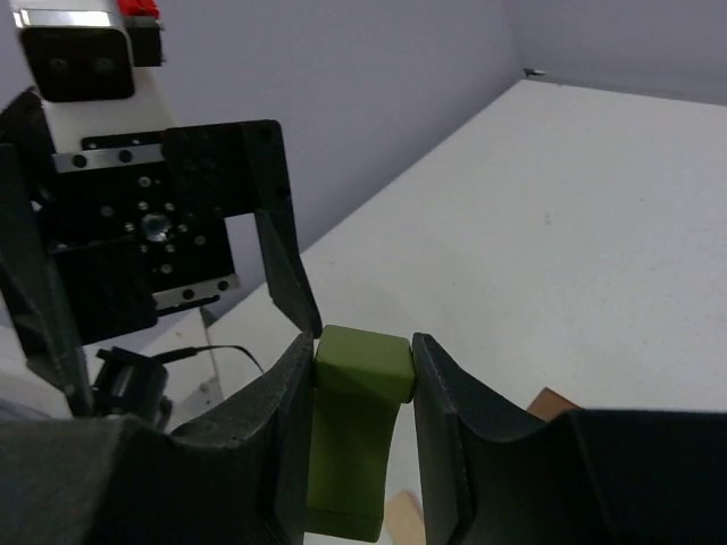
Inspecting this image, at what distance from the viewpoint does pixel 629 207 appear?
497mm

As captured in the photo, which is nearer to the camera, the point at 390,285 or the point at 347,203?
the point at 390,285

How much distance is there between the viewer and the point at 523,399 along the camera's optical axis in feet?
1.314

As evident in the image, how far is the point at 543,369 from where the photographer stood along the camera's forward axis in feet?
1.350

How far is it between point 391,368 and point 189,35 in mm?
605

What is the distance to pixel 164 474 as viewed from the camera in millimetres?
43

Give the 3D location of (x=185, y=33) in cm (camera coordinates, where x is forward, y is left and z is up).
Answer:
(56.6, 24.0, 31.6)

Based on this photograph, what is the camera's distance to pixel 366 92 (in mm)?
714

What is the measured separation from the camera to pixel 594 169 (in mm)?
565

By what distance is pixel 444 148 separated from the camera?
2.573 feet

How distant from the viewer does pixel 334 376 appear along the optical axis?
13.1cm

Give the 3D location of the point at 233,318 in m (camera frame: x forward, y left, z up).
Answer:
(0.716, 0.223, -0.062)

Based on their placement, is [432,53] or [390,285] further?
[432,53]

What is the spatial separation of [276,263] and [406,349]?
12.6 cm

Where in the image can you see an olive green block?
[354, 455]

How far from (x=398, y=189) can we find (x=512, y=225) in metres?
0.255

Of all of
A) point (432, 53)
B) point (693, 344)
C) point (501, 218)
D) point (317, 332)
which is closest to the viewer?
point (317, 332)

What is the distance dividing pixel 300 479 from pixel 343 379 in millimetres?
32
